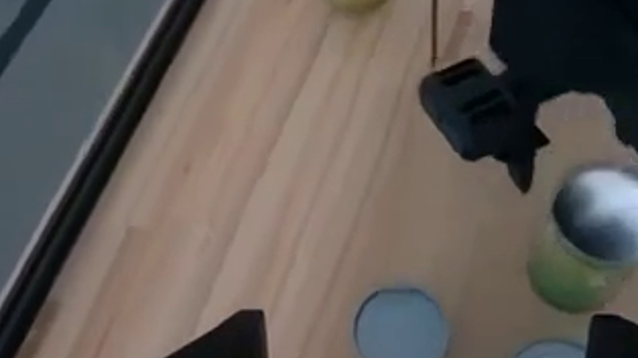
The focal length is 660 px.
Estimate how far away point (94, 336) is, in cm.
52.1
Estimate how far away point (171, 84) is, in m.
0.62
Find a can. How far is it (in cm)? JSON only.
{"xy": [606, 222], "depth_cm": 37.2}
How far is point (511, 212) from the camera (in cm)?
53.8
